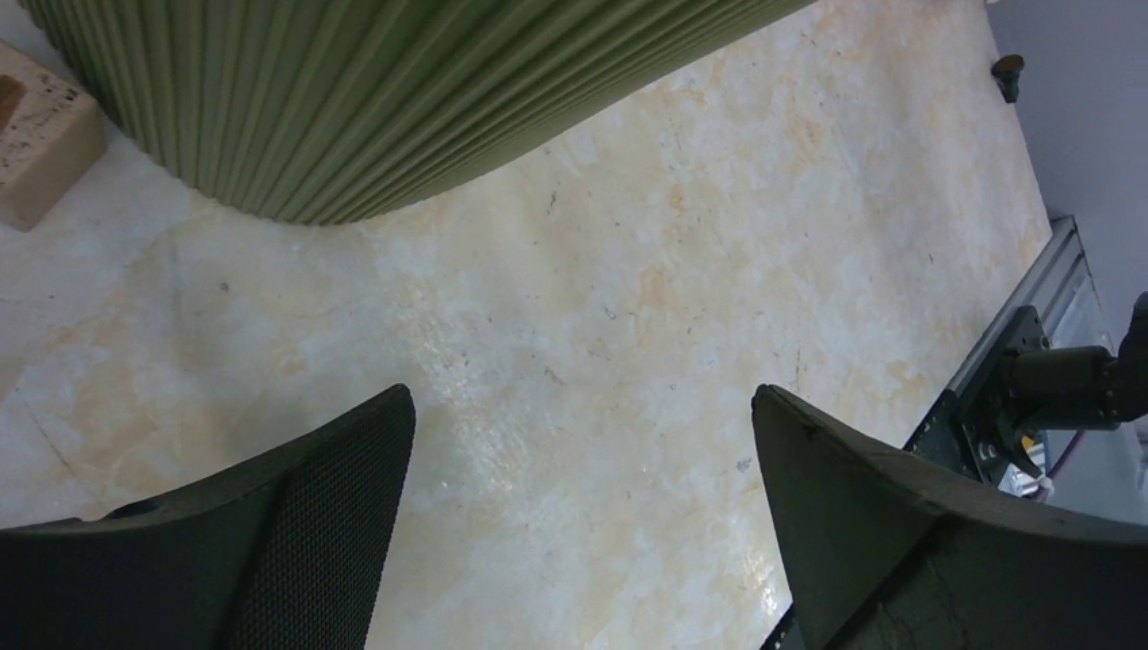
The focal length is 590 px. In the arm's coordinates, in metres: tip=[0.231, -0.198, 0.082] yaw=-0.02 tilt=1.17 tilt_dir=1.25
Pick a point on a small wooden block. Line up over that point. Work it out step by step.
Small wooden block: pixel (53, 142)
Where the gripper would land: (470, 413)
Gap right in the picture ~ -0.115 m
Gap up in the picture ~ 0.052 m
Picture right, in the arm's axes = (cos(yaw), sin(yaw)) = (cos(-0.02), sin(-0.02)) = (1.000, -0.020)
Picture up, in the arm's axes = (-sin(yaw), cos(yaw)) = (0.020, 1.000)
Move = gap right * picture right + gap up * picture up = -0.115 * (1.000, -0.020) + 0.052 * (0.020, 1.000) = (-0.114, 0.054) m
Goal = tip + move = (0.231, -0.198) + (-0.114, 0.054) = (0.117, -0.144) m
Distance to move = sqrt((-0.114)**2 + 0.054**2) = 0.126 m
Lined up before moving (within 0.02 m)? 0.126 >= 0.02, so no
